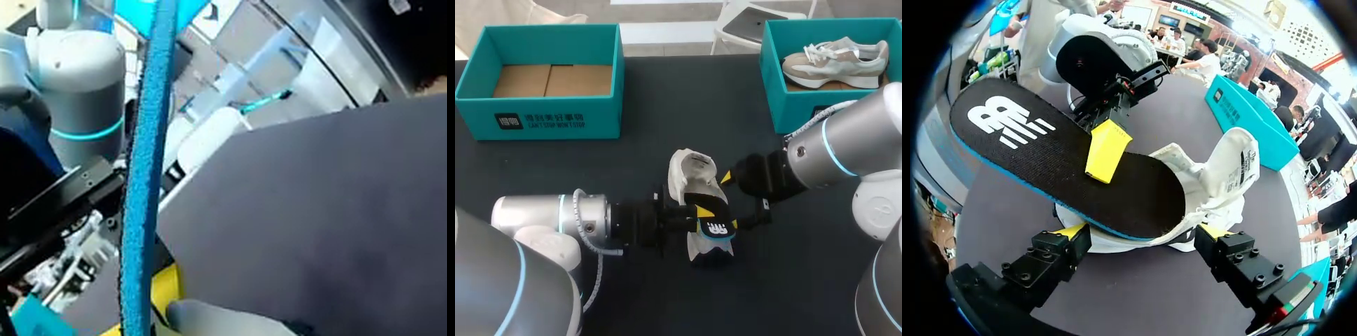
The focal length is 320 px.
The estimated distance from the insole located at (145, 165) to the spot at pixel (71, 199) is 108 mm.
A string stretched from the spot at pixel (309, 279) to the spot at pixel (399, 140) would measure 168 mm.
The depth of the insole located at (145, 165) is 77 mm.
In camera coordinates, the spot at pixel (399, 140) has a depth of 293 mm.
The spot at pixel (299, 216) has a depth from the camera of 344 mm.
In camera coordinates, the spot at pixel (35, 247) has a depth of 159 mm.
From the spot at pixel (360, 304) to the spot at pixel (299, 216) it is 158 mm.
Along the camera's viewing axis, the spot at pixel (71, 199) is 161 mm out.
